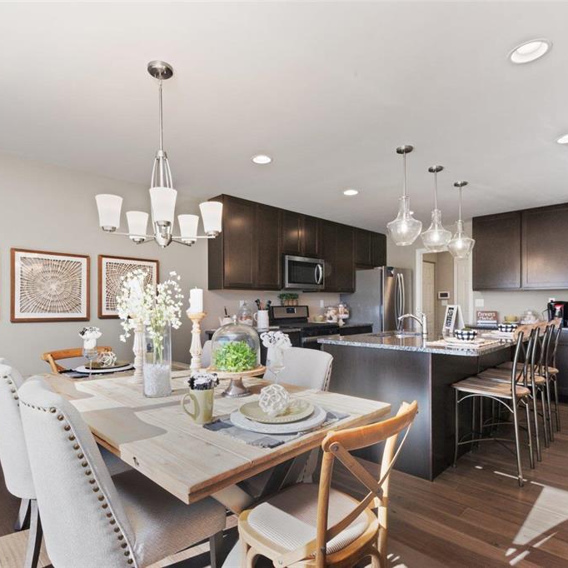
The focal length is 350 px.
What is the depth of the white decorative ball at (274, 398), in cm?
132.4
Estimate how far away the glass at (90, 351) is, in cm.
225.3
